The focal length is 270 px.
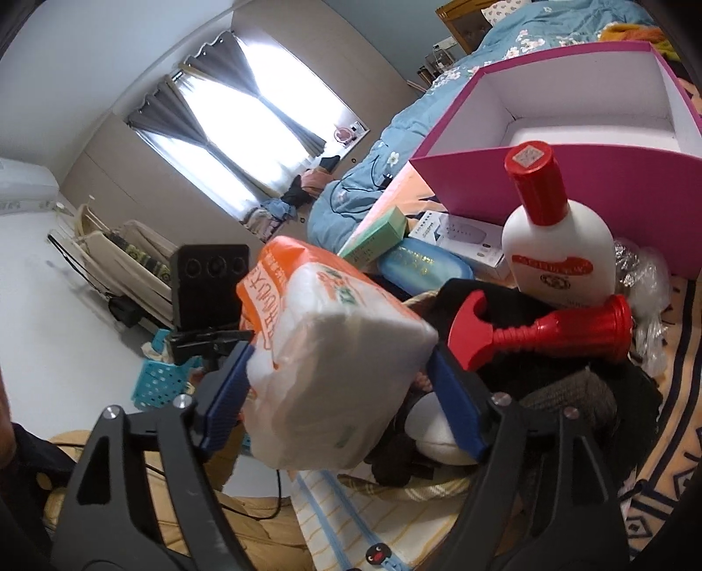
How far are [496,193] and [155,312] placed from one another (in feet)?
4.128

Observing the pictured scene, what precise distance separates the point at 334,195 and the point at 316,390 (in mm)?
1089

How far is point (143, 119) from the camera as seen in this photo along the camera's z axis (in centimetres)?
165.1

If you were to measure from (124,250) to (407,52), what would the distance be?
2779mm

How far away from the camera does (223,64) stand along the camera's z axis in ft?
5.858

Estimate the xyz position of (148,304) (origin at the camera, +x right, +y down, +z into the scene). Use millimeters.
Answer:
(-846, 128, 968)

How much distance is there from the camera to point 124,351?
88.1cm

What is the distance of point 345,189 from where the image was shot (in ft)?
3.291

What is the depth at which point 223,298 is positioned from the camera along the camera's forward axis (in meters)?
0.252

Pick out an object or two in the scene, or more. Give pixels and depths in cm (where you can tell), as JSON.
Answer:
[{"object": "pink box", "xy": [566, 175]}, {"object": "white bottle", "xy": [557, 250], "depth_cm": 8.9}]

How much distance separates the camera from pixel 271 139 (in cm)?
220.8

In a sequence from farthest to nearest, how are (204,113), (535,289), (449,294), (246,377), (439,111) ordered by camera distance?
1. (204,113)
2. (439,111)
3. (449,294)
4. (535,289)
5. (246,377)

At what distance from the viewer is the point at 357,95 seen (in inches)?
84.84

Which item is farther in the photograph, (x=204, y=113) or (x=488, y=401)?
(x=204, y=113)

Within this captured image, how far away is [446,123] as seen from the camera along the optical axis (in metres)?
0.267

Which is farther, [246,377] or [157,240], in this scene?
[157,240]

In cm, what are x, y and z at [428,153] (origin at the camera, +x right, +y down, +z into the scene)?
(9.6, -13.2, 26.1)

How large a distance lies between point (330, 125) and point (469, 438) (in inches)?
105.53
